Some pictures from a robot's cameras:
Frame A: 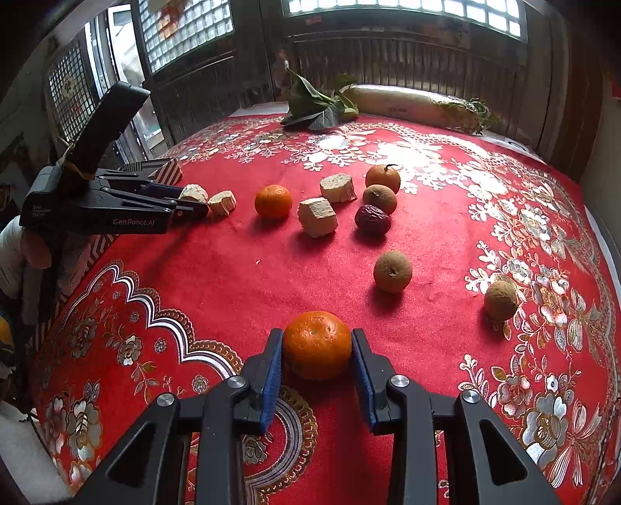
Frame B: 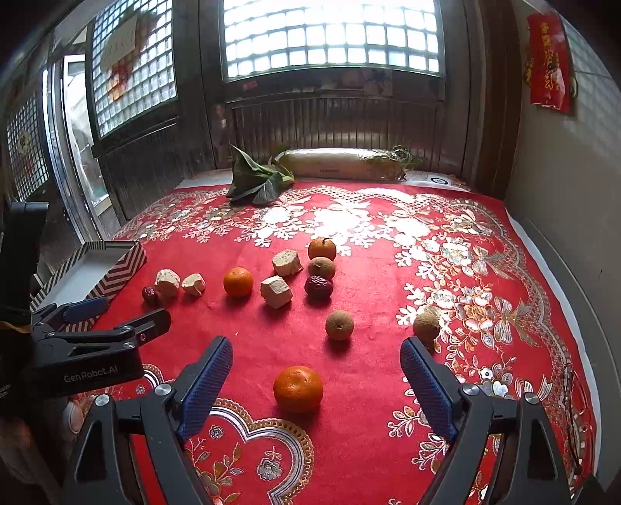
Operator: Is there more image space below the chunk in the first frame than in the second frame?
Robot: yes
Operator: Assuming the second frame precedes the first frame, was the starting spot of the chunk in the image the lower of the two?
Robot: yes
